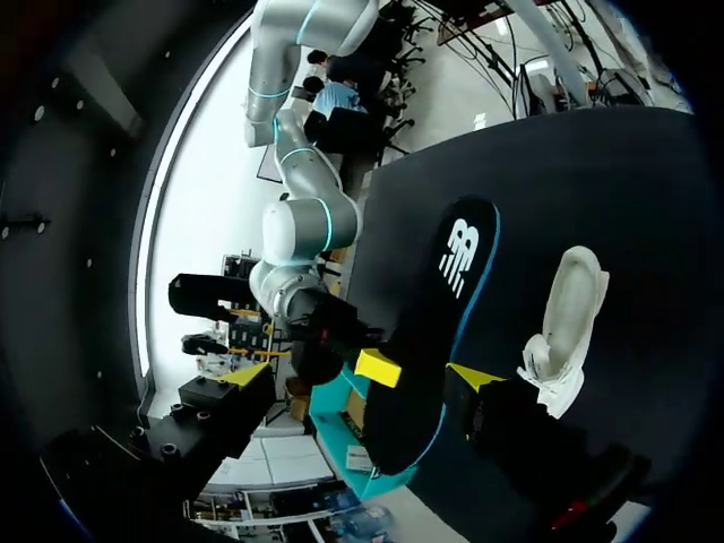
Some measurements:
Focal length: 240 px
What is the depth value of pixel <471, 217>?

168 millimeters

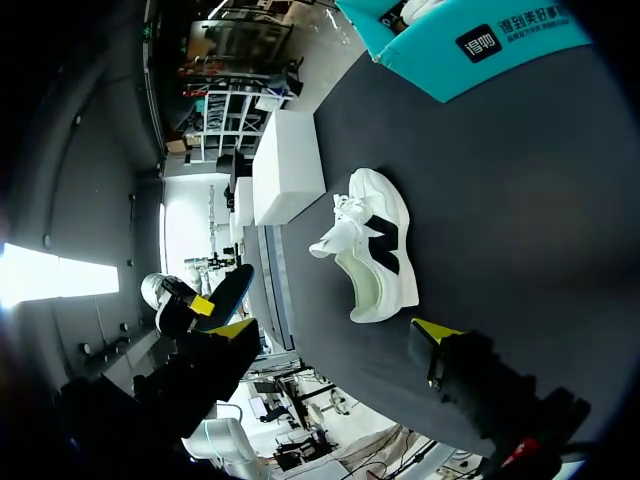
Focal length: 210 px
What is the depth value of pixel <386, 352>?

436 millimeters

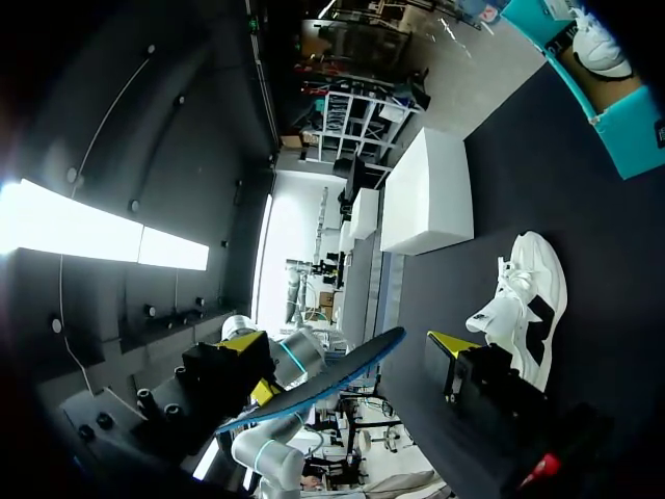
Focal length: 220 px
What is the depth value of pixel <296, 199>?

4910 millimeters

